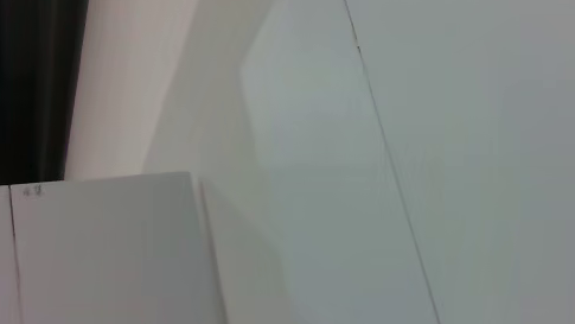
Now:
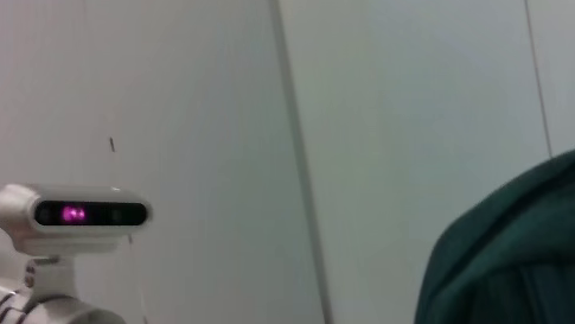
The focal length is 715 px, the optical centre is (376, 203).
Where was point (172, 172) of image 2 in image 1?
out of view
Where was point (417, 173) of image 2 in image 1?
out of view
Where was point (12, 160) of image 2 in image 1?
out of view
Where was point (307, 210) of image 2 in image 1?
out of view
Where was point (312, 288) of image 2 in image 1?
out of view
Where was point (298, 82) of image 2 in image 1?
out of view
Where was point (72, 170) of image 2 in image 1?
out of view
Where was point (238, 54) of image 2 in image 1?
out of view
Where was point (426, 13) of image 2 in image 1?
out of view
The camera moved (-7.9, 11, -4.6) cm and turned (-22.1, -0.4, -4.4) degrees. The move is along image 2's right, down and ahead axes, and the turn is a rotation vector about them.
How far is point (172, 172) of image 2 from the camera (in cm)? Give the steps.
Same point in image 1: out of view, so can't triangulate
Depth ≈ 150.0 cm
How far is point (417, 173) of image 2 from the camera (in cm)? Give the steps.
Same point in image 1: out of view, so can't triangulate
Depth ≈ 107.3 cm
